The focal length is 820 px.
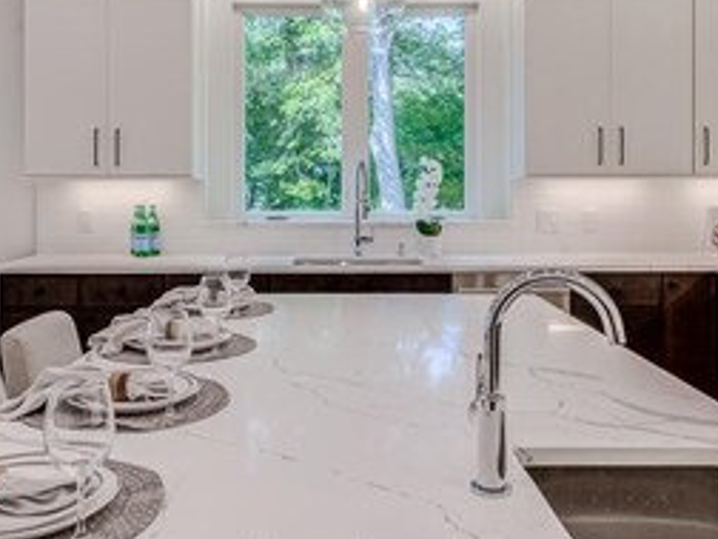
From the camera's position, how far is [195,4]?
429 centimetres

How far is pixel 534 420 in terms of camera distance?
148 cm

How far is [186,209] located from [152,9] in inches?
44.2

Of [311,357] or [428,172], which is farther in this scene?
[428,172]

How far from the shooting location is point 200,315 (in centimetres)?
240

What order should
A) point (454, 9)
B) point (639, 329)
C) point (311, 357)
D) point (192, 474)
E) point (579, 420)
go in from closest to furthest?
1. point (192, 474)
2. point (579, 420)
3. point (311, 357)
4. point (639, 329)
5. point (454, 9)

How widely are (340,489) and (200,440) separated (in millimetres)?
317

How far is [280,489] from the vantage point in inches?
44.8

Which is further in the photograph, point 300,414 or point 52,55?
point 52,55

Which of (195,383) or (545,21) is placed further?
(545,21)

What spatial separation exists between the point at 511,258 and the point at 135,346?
9.50 feet

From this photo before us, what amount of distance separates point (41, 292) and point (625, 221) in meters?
3.19

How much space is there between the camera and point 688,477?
1364mm

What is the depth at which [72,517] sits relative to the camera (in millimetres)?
983

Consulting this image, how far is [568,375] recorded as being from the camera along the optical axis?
5.98ft

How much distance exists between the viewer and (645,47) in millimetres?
4301

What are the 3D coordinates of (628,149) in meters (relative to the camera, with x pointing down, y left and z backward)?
(-0.65, -1.43, -4.36)

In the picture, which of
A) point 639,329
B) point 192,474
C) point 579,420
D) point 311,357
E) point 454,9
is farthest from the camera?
point 454,9

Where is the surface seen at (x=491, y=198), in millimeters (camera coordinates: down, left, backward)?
(-433, -780, -4845)

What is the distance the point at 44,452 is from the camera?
1.25 m

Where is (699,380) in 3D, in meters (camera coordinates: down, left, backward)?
(0.53, -1.66, -4.10)

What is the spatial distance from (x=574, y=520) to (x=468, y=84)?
150 inches

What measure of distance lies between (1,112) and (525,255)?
123 inches
